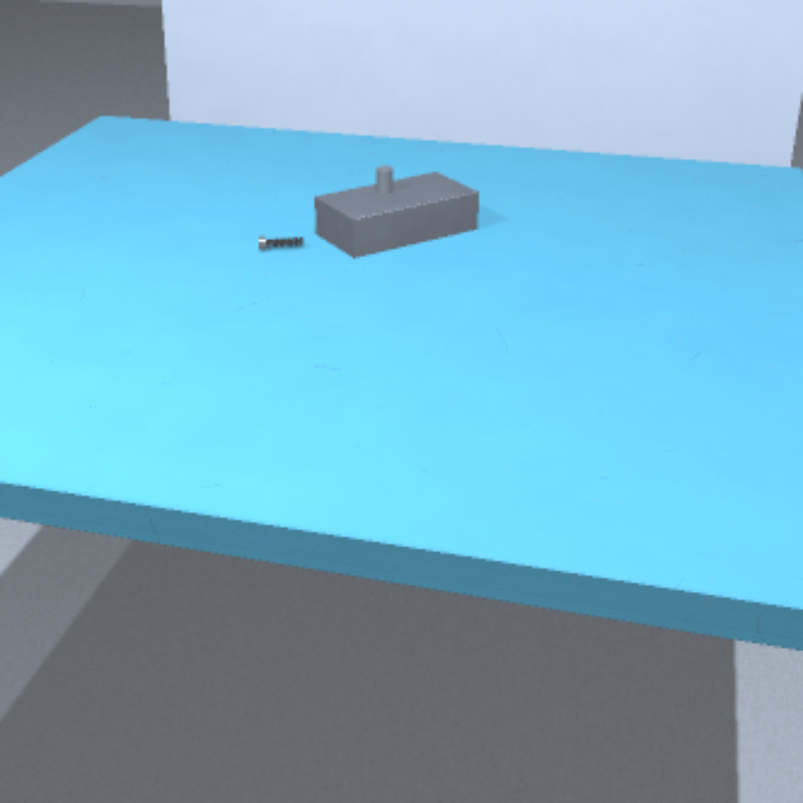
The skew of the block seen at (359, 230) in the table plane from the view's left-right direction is 33°.
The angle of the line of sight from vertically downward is 61°.
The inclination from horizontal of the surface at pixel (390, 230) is 90°.
